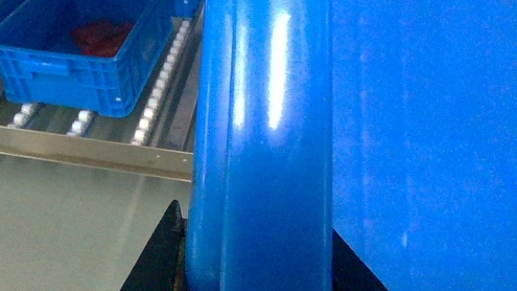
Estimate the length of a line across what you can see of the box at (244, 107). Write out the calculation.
True span ≈ 2.1 cm
Opposite edges: (198, 107), (330, 107)
Span in pixels = 330 - 198 = 132 px
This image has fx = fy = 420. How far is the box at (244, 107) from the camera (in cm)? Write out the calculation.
Distance = focal length * true span / span in pixels = 420 * 2.1 / 132 = 6.7 cm
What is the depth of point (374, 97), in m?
0.222
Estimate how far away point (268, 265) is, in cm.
6.4
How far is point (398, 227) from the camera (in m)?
0.206
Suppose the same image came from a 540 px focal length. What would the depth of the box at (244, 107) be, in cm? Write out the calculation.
Distance = focal length * true span / span in pixels = 540 * 2.1 / 132 = 8.6 cm
